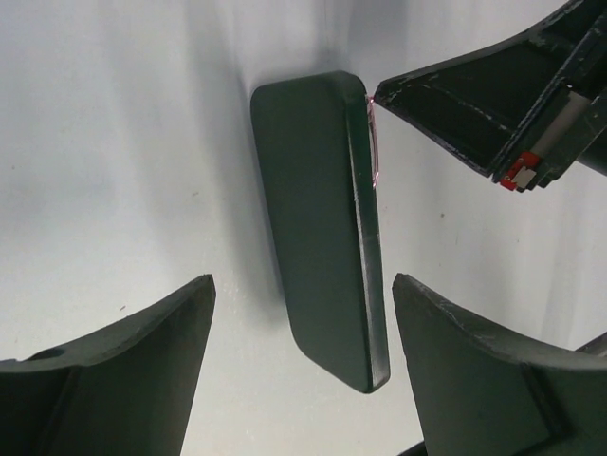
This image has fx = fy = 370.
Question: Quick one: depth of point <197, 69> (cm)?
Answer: 18.8

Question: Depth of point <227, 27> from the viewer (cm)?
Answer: 19.2

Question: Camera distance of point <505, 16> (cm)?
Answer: 31.0

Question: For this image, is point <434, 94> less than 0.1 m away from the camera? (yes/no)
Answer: no

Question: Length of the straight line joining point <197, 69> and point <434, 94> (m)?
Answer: 0.125

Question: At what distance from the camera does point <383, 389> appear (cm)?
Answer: 33.1

